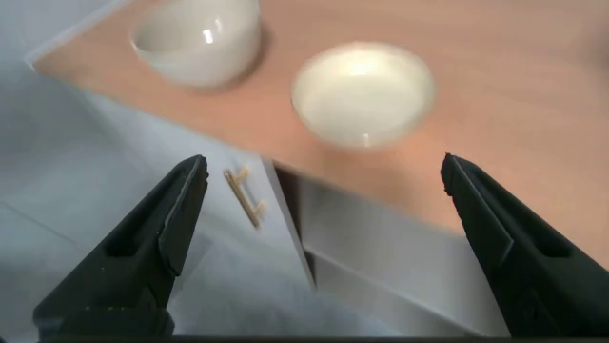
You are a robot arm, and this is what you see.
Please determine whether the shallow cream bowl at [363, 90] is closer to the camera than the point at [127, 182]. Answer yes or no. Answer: Yes.
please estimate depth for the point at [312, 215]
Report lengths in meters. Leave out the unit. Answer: 0.671
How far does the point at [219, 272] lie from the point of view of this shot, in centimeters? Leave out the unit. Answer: 103.6
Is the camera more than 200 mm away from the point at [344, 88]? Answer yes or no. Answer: Yes.
